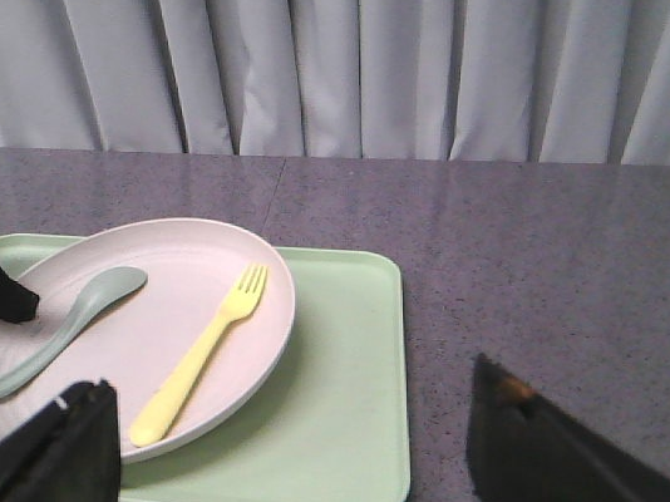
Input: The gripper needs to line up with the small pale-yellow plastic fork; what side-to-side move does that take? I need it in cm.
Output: Left by 8.0 cm
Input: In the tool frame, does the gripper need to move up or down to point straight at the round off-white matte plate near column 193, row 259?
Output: Down
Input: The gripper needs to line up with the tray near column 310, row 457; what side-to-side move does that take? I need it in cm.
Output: Right by 1.5 cm
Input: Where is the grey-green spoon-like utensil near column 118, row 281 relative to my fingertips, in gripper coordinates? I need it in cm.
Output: Left by 13.3 cm / down by 12.6 cm / forward by 35.7 cm
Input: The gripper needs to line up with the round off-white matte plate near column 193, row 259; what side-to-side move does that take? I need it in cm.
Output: Left by 7.5 cm
